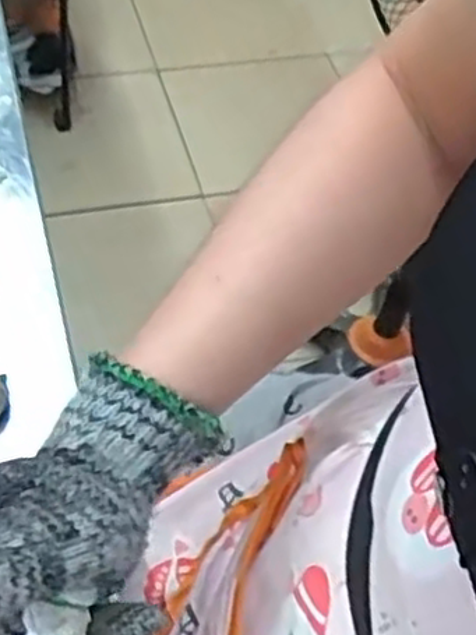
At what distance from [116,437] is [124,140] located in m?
1.48

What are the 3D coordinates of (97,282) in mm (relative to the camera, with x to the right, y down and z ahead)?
(-267, -66, 1625)

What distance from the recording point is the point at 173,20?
6.338 ft

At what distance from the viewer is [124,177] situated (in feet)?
5.43

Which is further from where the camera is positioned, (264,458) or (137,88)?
(137,88)

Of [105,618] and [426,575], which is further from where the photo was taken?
[105,618]

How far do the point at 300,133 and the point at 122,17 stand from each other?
163.9 centimetres

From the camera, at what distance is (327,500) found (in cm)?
35.8

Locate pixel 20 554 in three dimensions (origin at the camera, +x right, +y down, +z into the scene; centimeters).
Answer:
(-6.6, 7.1, 26.0)

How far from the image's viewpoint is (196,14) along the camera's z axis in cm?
196.4

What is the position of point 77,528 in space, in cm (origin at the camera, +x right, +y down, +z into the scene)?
(-5.2, 6.7, 27.8)

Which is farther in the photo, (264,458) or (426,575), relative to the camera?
(264,458)

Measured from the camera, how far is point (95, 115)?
5.619 feet

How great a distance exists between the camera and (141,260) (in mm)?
1652

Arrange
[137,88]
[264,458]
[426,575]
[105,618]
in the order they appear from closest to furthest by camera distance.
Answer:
[426,575] < [105,618] < [264,458] < [137,88]

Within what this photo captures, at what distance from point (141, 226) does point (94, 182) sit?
12.3 cm

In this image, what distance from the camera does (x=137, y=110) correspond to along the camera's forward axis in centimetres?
177.2

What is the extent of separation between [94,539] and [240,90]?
1.68m

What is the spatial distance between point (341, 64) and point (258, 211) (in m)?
1.75

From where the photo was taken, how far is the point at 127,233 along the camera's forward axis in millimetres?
1625

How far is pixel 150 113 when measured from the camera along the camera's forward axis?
5.859ft

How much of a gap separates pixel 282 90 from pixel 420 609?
5.652 feet

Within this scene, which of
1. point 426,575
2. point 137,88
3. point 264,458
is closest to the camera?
point 426,575
